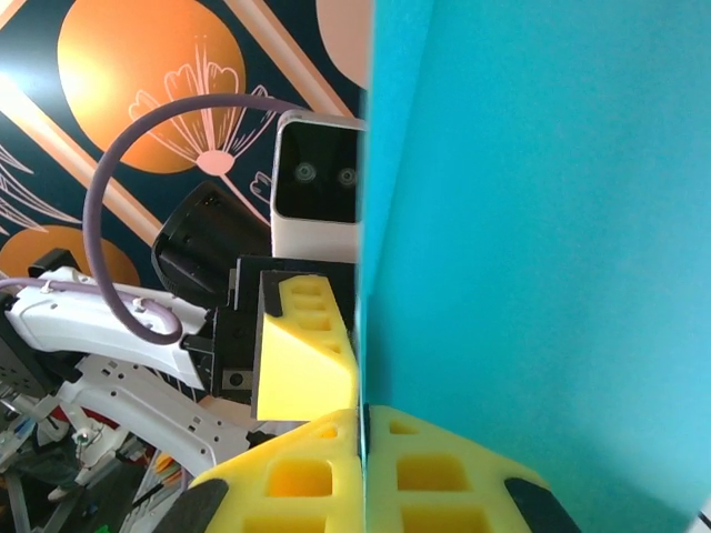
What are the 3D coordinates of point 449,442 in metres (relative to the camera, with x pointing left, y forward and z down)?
(-0.016, 0.073, 0.029)

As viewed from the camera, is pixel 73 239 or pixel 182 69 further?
pixel 73 239

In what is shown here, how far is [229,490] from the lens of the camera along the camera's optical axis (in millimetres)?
61

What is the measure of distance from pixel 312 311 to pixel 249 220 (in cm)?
13.9

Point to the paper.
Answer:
(533, 244)

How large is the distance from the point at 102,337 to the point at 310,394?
289 mm

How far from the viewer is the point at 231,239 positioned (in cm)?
25.8

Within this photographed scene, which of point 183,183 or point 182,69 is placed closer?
point 182,69

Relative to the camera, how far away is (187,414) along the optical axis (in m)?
0.470

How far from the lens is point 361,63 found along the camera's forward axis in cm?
64.6

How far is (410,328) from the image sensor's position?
0.124 metres

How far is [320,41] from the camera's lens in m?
0.624

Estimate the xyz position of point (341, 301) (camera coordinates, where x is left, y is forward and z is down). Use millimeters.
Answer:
(6, 197, 14)

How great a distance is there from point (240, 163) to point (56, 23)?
287 millimetres

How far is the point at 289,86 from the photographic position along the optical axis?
2.107 feet

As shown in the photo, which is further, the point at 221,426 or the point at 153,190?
the point at 153,190

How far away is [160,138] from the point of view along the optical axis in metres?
0.655

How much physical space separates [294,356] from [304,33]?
60.7 centimetres
